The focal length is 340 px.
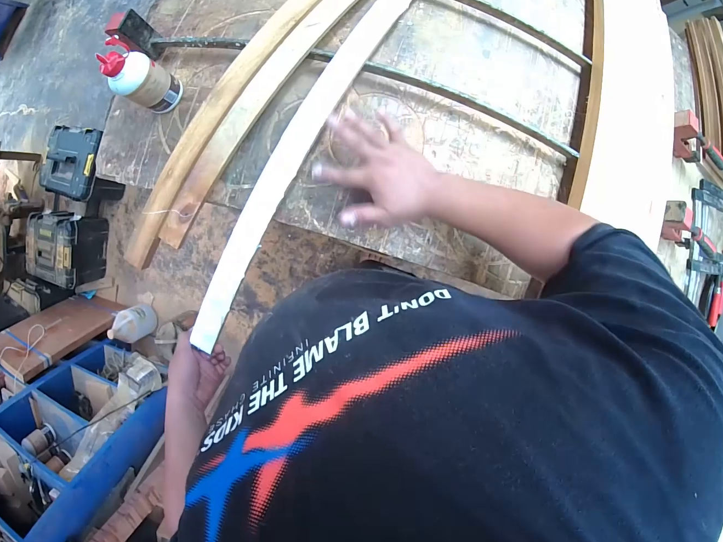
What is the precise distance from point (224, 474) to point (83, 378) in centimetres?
118.3

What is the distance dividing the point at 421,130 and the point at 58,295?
5.831 feet

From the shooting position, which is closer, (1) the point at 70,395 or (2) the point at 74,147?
(1) the point at 70,395

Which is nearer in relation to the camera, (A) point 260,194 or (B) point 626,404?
(B) point 626,404

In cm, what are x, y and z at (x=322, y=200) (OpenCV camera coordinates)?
(-6.1, -11.1, 52.6)

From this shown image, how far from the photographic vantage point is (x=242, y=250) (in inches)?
18.07

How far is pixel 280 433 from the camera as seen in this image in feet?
0.701

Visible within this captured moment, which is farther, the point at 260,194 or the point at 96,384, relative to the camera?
the point at 96,384

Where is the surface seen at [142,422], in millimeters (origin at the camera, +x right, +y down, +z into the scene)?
(-751, 497, 885)

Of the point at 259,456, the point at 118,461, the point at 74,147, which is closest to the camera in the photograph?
the point at 259,456

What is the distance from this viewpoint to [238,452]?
0.686 ft

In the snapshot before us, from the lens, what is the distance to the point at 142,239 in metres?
0.442

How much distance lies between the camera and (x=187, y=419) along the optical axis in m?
0.426

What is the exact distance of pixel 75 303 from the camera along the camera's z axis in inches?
49.91

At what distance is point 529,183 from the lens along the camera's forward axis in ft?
1.743

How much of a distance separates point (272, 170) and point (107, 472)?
3.111 ft

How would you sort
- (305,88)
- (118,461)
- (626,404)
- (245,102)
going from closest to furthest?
1. (626,404)
2. (245,102)
3. (305,88)
4. (118,461)

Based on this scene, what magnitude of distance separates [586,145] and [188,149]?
2.079ft

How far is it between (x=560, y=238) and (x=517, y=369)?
21.1 cm

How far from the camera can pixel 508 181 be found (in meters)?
0.527

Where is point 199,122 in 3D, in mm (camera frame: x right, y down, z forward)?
(-234, -224, 421)

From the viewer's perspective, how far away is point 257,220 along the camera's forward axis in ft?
1.490

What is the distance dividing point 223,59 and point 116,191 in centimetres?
126.0
